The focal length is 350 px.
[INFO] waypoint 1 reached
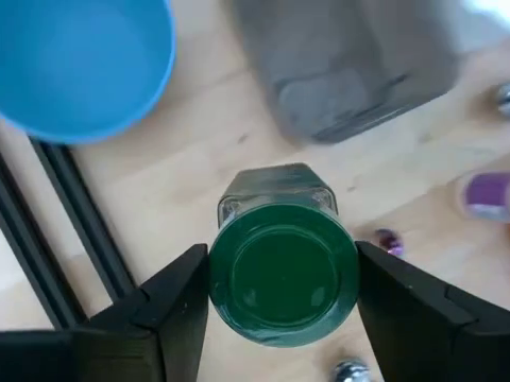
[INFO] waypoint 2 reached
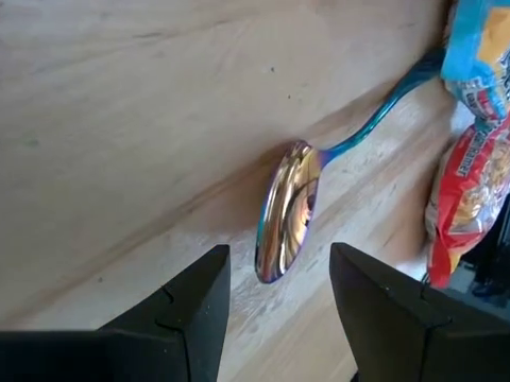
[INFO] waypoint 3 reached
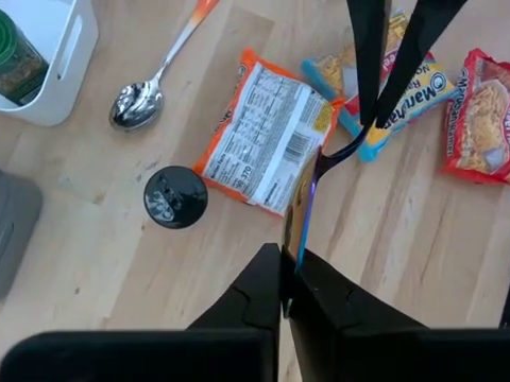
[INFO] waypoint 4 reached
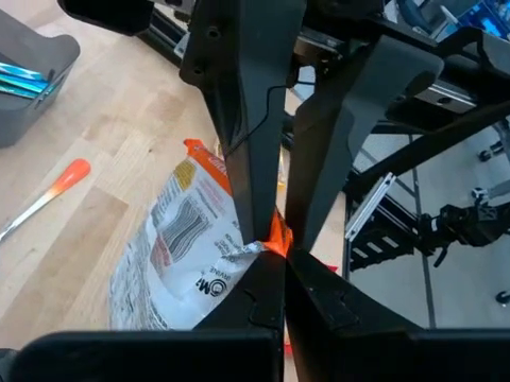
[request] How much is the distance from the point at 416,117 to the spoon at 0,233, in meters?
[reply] Roughly 0.365 m
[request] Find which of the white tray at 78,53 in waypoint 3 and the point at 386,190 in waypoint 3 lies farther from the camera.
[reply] The point at 386,190 in waypoint 3
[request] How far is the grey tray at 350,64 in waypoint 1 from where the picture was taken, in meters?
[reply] Roughly 0.333 m
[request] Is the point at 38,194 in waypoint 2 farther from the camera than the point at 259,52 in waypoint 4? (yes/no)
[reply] No
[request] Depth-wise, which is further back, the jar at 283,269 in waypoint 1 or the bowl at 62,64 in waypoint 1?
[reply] The bowl
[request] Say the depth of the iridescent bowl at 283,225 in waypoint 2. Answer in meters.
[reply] Roughly 0.122 m
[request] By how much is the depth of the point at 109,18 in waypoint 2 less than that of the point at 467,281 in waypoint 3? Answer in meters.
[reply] 0.321 m
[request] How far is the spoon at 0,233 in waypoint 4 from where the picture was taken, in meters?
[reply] Roughly 0.320 m
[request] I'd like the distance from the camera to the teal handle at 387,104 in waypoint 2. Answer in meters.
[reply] Roughly 0.183 m
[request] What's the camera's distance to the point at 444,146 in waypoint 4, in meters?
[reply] Roughly 0.593 m
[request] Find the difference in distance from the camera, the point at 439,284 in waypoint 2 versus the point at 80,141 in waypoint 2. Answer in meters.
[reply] Roughly 0.237 m
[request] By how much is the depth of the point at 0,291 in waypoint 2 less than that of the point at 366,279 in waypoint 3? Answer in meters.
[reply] 0.299 m
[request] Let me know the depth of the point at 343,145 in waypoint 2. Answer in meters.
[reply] Roughly 0.159 m
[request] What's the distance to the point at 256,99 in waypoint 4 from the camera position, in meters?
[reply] Roughly 0.109 m
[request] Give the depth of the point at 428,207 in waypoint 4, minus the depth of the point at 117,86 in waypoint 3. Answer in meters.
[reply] 2.582 m
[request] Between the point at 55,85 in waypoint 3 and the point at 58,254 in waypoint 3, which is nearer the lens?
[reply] The point at 55,85 in waypoint 3
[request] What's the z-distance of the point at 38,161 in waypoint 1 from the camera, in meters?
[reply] Roughly 0.293 m
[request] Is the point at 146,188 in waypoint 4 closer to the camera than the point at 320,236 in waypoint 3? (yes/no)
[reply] No
